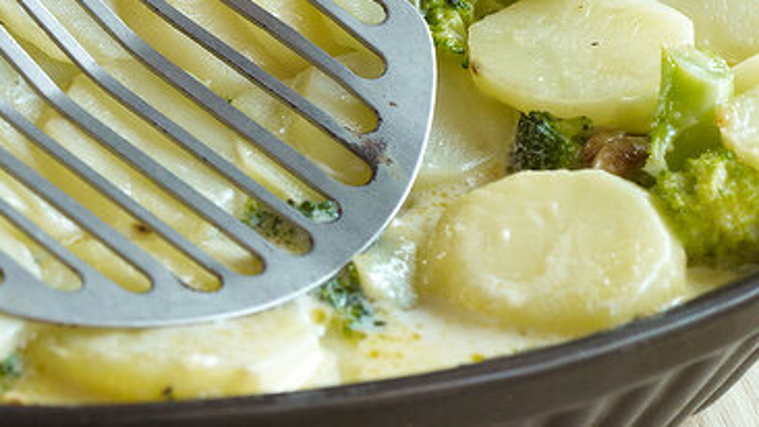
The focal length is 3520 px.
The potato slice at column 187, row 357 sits 0.53 m from the camera.
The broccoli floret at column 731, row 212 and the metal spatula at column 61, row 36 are 0.11 m apart.
